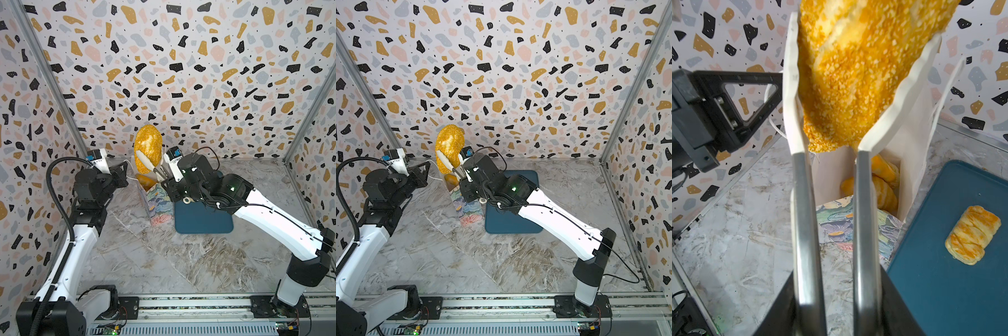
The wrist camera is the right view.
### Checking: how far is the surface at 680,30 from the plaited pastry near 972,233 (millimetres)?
Around 707 mm, point to point.

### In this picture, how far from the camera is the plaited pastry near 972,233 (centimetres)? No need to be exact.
Estimated at 36 cm.

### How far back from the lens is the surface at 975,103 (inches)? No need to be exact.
Approximately 20 in.

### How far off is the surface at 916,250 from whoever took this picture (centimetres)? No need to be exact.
Roughly 40 cm from the viewpoint.

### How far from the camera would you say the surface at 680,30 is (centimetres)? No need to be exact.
It's about 39 cm away.

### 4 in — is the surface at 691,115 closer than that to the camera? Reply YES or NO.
NO

